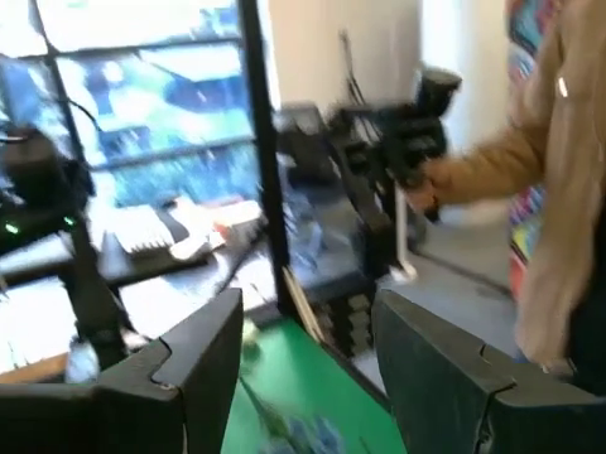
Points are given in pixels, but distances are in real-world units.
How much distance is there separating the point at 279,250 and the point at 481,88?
2.883 metres

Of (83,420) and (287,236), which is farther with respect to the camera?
(287,236)

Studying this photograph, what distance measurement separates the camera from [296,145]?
125.81 inches

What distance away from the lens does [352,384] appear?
2.278 feet

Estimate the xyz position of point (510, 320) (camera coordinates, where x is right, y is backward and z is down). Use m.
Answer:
(1.131, -2.303, 0.515)

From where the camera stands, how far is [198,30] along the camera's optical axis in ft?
10.679

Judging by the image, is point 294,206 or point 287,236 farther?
point 294,206

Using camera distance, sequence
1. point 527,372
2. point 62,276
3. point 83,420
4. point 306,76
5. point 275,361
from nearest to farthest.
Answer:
point 83,420
point 527,372
point 275,361
point 62,276
point 306,76

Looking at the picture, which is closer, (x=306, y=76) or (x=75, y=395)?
(x=75, y=395)

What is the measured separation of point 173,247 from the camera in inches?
46.33

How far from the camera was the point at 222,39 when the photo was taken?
335.2 cm

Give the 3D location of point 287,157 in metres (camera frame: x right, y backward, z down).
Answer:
(-0.126, -3.124, -0.533)

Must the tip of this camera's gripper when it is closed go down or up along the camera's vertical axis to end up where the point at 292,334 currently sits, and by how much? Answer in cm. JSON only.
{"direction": "down", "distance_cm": 20.3}

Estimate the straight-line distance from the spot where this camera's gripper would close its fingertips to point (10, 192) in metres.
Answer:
0.489

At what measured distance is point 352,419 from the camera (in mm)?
620

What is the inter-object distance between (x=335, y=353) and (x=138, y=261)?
0.663 meters

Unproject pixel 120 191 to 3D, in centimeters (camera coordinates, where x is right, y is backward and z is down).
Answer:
(-154.1, -334.3, -30.4)

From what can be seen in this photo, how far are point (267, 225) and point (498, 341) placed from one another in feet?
5.961

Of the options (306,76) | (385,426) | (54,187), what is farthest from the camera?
(306,76)

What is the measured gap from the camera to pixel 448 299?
2.601 m

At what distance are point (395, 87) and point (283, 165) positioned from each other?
137.2 cm

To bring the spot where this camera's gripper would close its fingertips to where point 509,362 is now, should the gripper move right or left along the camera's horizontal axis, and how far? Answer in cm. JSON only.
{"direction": "right", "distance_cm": 3.1}

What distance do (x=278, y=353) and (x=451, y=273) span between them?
7.837 ft

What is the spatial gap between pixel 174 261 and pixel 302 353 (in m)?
0.511

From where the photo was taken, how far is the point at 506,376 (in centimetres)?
6.3

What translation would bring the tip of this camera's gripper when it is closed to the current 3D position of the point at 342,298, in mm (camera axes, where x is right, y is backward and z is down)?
(89, -853, 147)

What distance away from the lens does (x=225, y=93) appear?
137.43 inches
